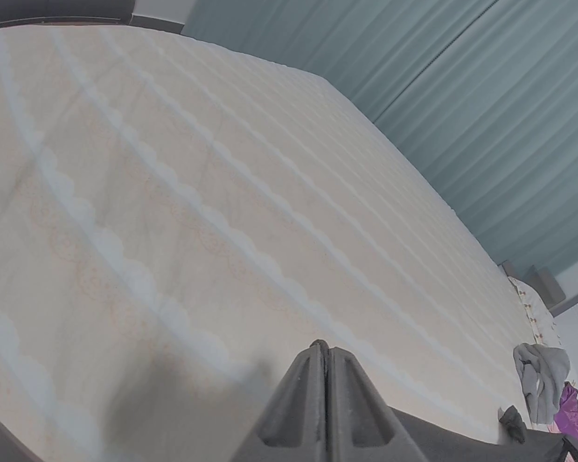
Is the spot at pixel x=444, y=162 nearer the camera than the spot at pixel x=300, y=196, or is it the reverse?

The spot at pixel x=300, y=196.

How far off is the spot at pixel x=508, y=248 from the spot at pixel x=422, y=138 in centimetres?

Approximately 91.3 centimetres.

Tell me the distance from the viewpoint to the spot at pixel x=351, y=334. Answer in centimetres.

Approximately 19.7 centimetres.

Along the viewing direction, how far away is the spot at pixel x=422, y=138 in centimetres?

Approximately 111.3 centimetres.

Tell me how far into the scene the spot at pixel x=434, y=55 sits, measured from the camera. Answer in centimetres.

Approximately 89.7 centimetres.

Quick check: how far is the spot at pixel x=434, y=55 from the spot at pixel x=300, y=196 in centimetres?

Approximately 125.0 centimetres.

